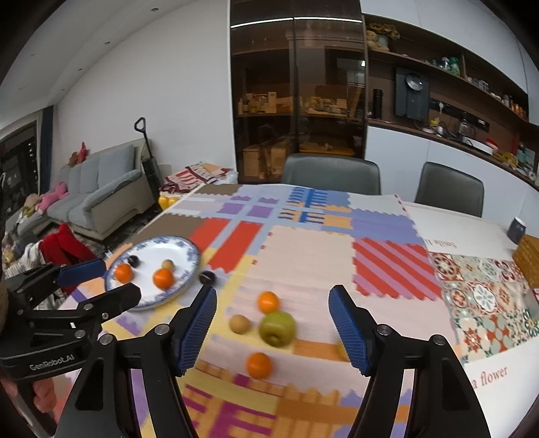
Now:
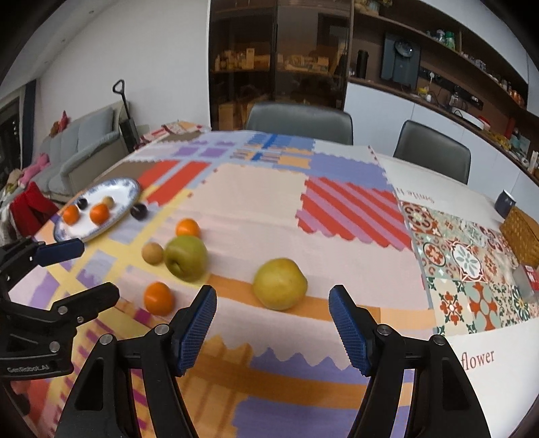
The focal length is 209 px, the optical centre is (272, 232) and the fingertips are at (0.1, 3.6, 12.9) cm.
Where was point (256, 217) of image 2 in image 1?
[321, 284]
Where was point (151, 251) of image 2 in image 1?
[240, 324]
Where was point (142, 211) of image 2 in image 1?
[213, 279]
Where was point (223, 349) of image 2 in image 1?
[318, 397]
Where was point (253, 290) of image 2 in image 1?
[336, 349]
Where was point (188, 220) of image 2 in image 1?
[267, 292]
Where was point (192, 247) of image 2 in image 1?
[288, 322]
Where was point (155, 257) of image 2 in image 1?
[243, 327]
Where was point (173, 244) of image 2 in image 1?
[269, 320]
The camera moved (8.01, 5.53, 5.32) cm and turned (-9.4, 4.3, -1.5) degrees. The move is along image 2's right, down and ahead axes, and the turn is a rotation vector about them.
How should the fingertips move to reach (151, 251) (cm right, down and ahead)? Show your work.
Match in image 1: (240, 324)
Lens distortion: too large to triangulate
Depth by eye ~ 21.8 cm
Right of the camera ~ -14.6 cm
Down from the camera ~ 2.3 cm
From the fingertips = (right, down, depth) - fingertips = (-14.6, 2.3, 21.8) - (0.1, 3.6, 12.9) = (-14.7, -1.3, 8.9) cm
Would closing now pinch that exact spot? no
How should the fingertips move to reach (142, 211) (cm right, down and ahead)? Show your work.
Match in image 1: (213, 279)
Lens distortion: too large to triangulate
Depth by eye ~ 28.2 cm
Right of the camera ~ -20.6 cm
Down from the camera ~ -3.3 cm
From the fingertips = (right, down, depth) - fingertips = (-20.6, -3.3, 28.2) - (0.1, 3.6, 12.9) = (-20.7, -6.9, 15.3) cm
Would closing now pinch that exact spot? no
